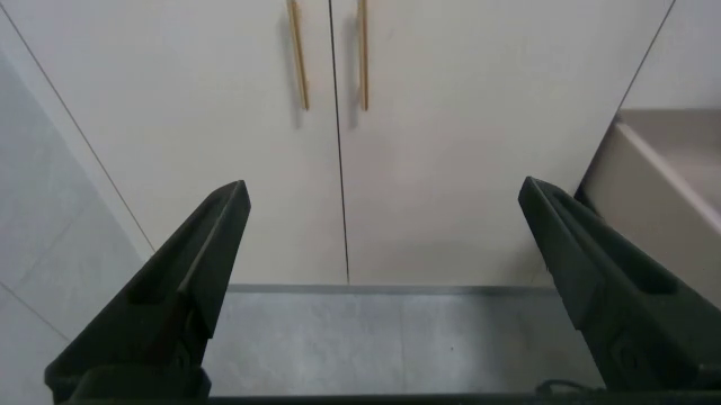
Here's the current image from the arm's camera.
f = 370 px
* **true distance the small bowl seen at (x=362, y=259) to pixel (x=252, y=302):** Not in view.
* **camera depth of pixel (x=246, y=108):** 21.1 in.
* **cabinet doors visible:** Yes.
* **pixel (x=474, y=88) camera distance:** 20.2 in.
